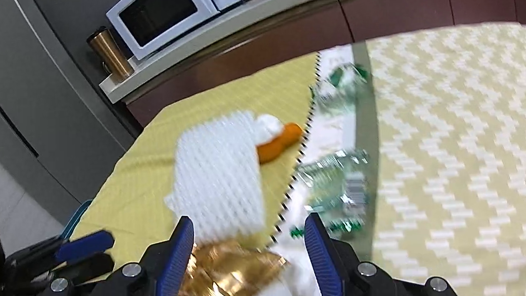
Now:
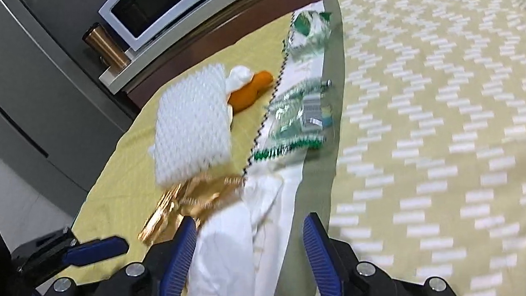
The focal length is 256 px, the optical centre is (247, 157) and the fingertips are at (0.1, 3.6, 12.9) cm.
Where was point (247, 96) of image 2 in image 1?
[273, 149]
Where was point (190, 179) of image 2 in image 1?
[217, 244]
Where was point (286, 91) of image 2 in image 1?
[320, 157]
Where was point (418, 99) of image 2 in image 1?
[451, 186]
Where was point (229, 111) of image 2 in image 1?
[261, 172]
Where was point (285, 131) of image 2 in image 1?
[321, 205]
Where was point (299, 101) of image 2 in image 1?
[336, 173]
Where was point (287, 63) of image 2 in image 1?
[314, 114]
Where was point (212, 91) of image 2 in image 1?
[243, 146]
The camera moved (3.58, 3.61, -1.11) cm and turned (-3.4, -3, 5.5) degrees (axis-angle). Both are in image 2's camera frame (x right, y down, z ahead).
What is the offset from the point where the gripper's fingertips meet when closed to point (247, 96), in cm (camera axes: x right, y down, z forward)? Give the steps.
In image 1: (273, 149)
Lens distortion: small
With the camera's turn undone = (273, 149) rotated by (3.4, 3, -5.5) degrees = (285, 131)
Parallax in x = 285 - 247 = 38 px
Pixels from centre = 285 - 247 = 38 px
Depth = (focal length * move right - pixels from centre * move ahead) / parallax = (256 * 3.58 - 38 * (-1.11)) / 38 = (916.48 - (-42.18)) / 38 = 958.66 / 38 = 25.2 cm
Right of the camera = (x - centre x) * depth / focal length = (247 - 247) * 25.2 / 256 = 0.0 cm
Down from the camera = (y - centre y) * depth / focal length = (96 - 157) * 25.2 / 256 = -6.0 cm
From the fingertips = (right, down, depth) - fingertips = (0.0, -6.0, 25.2) - (0.1, 3.6, 12.9) = (-0.1, -9.6, 12.3) cm
Is that point where the fingertips would close? no
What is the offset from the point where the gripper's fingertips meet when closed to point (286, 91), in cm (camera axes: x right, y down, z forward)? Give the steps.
In image 1: (320, 157)
Lens distortion: small
With the camera's turn undone = (320, 157) rotated by (3.4, 3, -5.5) degrees = (334, 134)
Parallax in x = 334 - 286 = 48 px
Pixels from centre = 334 - 247 = 87 px
Depth = (focal length * move right - pixels from centre * move ahead) / parallax = (256 * 3.58 - 87 * (-1.11)) / 48 = (916.48 - (-96.57)) / 48 = 1013.05 / 48 = 21.1 cm
Right of the camera: about 3.3 cm
Down from the camera: about -5.6 cm
From the fingertips = (right, down, depth) - fingertips = (3.3, -5.6, 21.1) - (0.1, 3.6, 12.9) = (3.2, -9.2, 8.2) cm
Is that point where the fingertips would close? no
